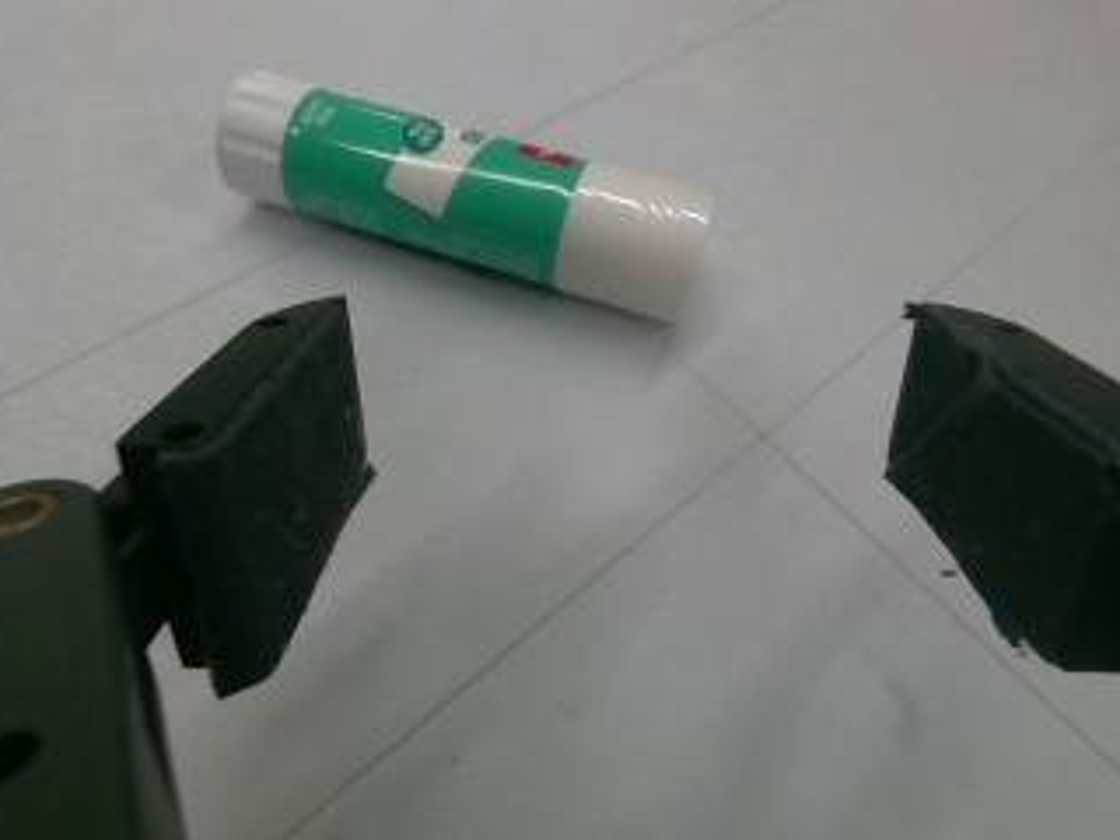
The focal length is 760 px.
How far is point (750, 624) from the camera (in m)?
0.127
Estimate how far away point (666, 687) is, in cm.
12.0
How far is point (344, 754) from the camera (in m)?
0.111
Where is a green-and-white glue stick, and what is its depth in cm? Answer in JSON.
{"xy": [530, 211], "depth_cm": 14.1}
